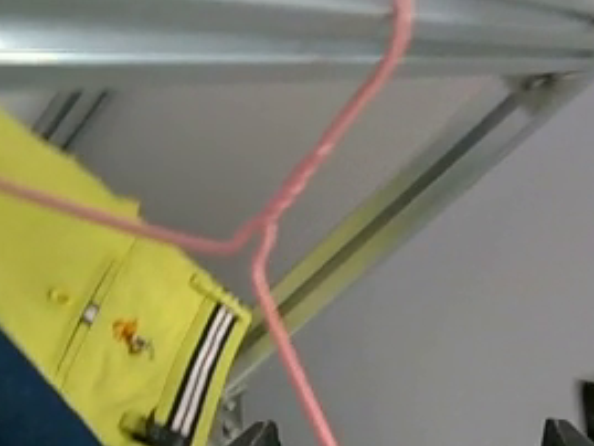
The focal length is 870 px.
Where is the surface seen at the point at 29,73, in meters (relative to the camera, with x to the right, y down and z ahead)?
(-0.049, -0.027, 0.175)

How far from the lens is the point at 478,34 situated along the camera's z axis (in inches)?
13.60

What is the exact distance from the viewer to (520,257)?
2.240 ft

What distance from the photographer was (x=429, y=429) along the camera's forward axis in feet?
2.487

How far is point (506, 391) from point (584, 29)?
13.58 inches

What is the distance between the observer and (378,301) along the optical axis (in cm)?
75.7

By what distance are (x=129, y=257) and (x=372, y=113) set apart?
245mm

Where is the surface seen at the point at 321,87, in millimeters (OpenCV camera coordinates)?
(23, -115, 771)

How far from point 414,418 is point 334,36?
22.16 inches

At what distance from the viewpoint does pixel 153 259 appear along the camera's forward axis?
65.4cm

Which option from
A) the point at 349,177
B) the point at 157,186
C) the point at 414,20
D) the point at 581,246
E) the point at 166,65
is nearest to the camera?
the point at 166,65

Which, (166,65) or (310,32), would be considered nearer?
(166,65)

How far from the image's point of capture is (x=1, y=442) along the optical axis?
33.9 cm

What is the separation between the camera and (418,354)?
0.748 metres

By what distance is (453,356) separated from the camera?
73.1 centimetres

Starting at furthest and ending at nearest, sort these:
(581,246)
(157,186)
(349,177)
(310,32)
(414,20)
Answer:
(157,186), (349,177), (581,246), (414,20), (310,32)

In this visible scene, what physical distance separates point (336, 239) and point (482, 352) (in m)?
0.176

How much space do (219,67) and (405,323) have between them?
55.5 cm

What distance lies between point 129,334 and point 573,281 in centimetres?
33.9

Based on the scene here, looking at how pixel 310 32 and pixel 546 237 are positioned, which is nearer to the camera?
pixel 310 32

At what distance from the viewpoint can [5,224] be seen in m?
0.589

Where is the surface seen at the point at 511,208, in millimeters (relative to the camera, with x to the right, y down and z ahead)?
(171, -12, 679)

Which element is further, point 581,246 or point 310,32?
point 581,246
